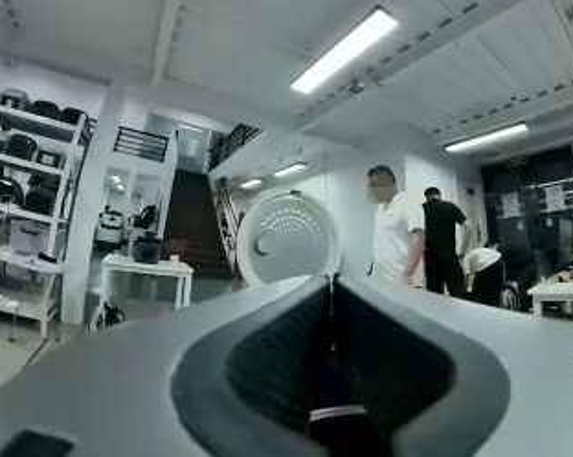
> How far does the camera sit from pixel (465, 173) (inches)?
~167.6 inches.
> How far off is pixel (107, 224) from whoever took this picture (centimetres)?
~704.2 centimetres.
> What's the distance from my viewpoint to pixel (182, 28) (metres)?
~2.091 metres.
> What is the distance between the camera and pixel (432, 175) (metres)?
~3.830 metres.
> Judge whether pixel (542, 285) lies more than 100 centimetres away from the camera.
Yes.
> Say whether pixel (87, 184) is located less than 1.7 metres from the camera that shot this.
No.
